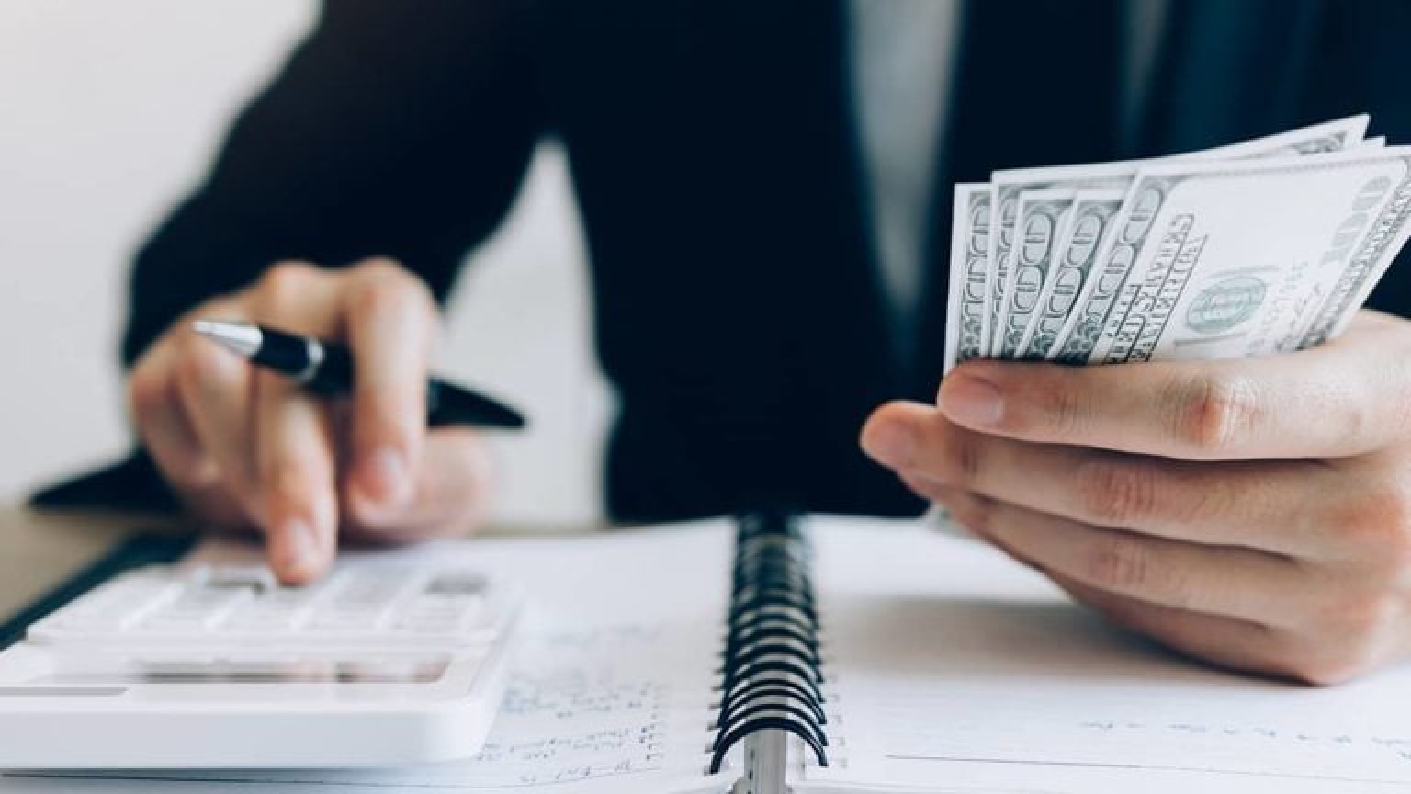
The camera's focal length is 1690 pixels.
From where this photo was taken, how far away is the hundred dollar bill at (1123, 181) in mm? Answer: 290 mm
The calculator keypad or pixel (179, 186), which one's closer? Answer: The calculator keypad
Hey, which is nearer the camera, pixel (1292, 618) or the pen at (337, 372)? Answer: Pixel (1292, 618)
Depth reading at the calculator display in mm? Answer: 314 mm
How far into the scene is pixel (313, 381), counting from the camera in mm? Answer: 402 mm
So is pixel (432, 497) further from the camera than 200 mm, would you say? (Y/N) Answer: Y
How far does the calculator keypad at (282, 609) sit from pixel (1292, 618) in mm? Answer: 204 mm
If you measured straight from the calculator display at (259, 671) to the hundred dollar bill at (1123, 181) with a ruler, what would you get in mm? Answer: 180 mm
